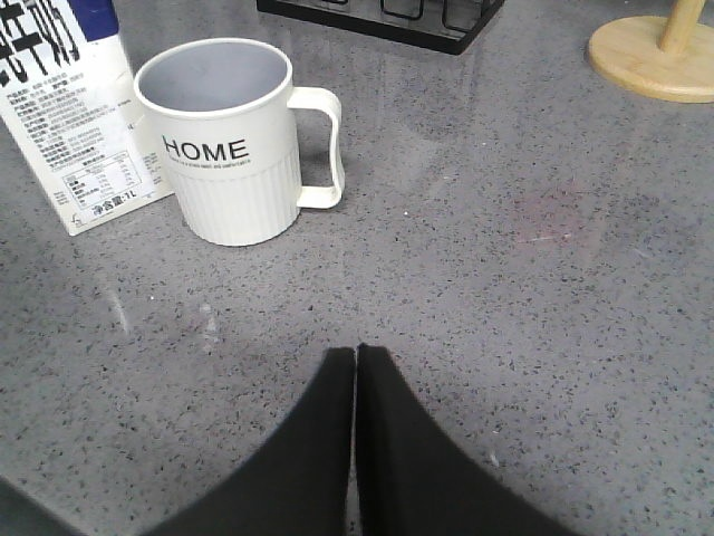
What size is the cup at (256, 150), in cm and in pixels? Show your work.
Actual size ≈ 11.9 cm
Edges: (216, 38), (285, 228)
Size in pixels = √((285 - 216)² + (228 - 38)²) = 202 px
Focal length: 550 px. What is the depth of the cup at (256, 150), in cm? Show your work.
Depth = focal length × actual size / size in pixels = 550 × 11.9 / 202 = 32.4 cm
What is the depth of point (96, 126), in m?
0.313
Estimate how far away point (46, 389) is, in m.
0.274
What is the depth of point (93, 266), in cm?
32.8
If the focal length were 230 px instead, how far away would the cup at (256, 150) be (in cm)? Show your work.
Depth = focal length × actual size / size in pixels = 230 × 11.9 / 202 = 13.5 cm
